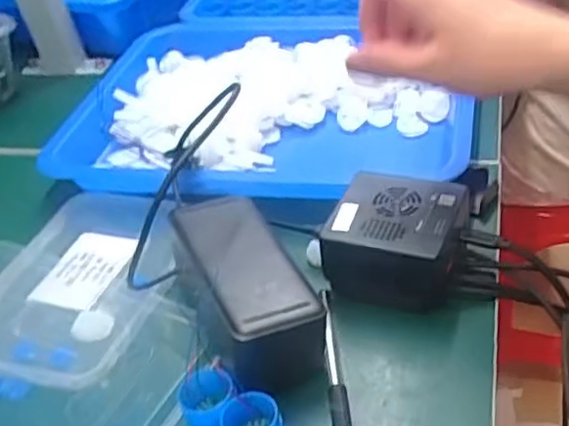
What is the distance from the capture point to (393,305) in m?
0.405

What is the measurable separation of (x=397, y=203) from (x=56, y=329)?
9.01 inches

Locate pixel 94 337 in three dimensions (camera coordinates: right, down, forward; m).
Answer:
(-0.116, 0.079, 0.418)

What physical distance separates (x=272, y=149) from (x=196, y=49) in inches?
7.20

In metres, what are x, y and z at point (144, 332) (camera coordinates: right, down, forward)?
(-0.084, 0.074, 0.409)

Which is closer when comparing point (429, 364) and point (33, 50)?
point (429, 364)

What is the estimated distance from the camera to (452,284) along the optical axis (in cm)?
40.0

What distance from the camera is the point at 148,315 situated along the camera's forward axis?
1.382ft

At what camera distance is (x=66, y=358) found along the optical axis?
0.408 metres

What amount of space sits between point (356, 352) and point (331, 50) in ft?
1.124

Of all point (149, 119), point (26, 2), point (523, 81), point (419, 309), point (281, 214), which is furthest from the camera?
point (26, 2)

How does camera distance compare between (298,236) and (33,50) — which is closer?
(298,236)

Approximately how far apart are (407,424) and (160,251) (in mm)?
215

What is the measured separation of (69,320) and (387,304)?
203 millimetres

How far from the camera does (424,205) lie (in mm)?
405

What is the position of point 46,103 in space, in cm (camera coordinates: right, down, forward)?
(-23.0, -10.3, 71.5)

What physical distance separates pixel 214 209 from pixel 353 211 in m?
0.087

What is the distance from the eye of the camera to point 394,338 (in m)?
0.388

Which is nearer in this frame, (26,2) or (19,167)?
(19,167)

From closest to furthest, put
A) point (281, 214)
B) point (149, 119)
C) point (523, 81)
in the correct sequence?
1. point (523, 81)
2. point (281, 214)
3. point (149, 119)

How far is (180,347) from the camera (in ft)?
1.294

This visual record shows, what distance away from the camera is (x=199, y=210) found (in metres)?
0.426

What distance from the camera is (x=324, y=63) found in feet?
2.043
